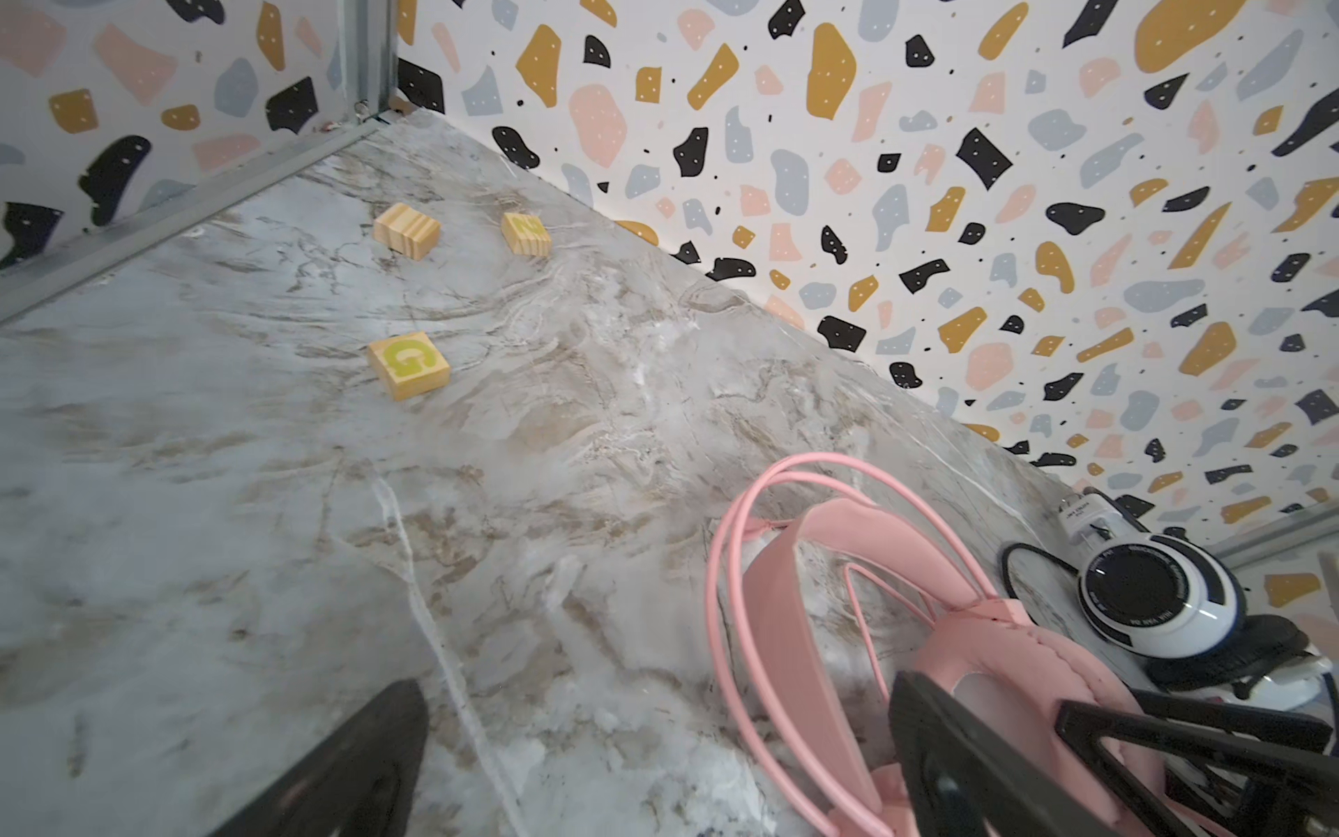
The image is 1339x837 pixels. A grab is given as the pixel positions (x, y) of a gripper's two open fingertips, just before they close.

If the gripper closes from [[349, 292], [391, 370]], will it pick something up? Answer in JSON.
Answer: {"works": false, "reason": "finger_hits_object"}

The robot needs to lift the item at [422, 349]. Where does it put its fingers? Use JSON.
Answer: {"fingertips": [[381, 332], [432, 414]]}

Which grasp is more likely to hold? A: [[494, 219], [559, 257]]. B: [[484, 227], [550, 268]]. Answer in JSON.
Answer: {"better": "A", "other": "slips"}

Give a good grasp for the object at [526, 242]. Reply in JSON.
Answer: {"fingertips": [[482, 238], [559, 238]]}

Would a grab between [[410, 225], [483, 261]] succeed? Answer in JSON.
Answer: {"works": false, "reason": "finger_hits_object"}

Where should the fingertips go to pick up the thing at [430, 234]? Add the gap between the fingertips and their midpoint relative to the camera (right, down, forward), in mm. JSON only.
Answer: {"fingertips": [[370, 217], [446, 256]], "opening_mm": 52, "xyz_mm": [-172, -130, 321]}

